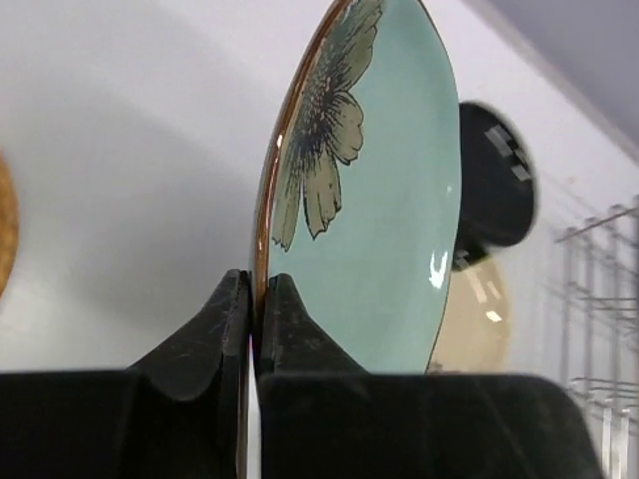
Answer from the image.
[request] I'm wondering how far the spot at pixel (348, 252) is from the spot at pixel (20, 85).
A) 8.2 cm B) 23.5 cm C) 13.8 cm
[reply] B) 23.5 cm
[request] From where this photo was taken, how far away is the spot at pixel (554, 63)?
A) 22.7 cm B) 68.3 cm C) 39.4 cm
[reply] B) 68.3 cm
[request] Of the spot at pixel (22, 293) and the spot at pixel (257, 71), which lies nearer to the camera?
A) the spot at pixel (22, 293) B) the spot at pixel (257, 71)
[reply] A) the spot at pixel (22, 293)
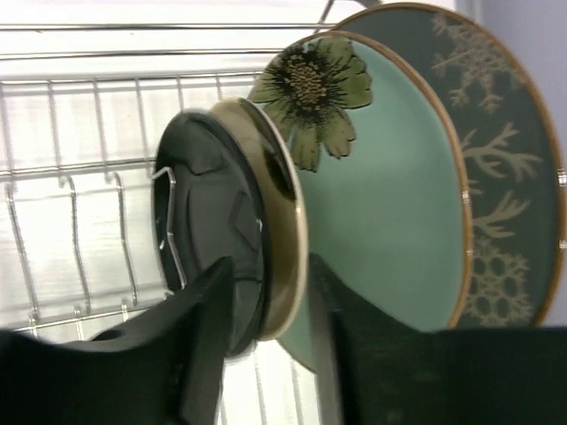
[request] I'm wondering how far the spot at pixel (185, 127) is from the spot at pixel (4, 202).
A) 27.5 cm B) 16.9 cm C) 10.4 cm D) 6.4 cm
[reply] B) 16.9 cm
[request] From where this photo was taken, how far away is the spot at pixel (199, 36)?
A) 31.5 cm B) 16.2 cm
[reply] A) 31.5 cm
[request] Of the spot at pixel (155, 237) and the spot at pixel (460, 176), which lies nearer to the camera?
A) the spot at pixel (155, 237) B) the spot at pixel (460, 176)
[reply] B) the spot at pixel (460, 176)
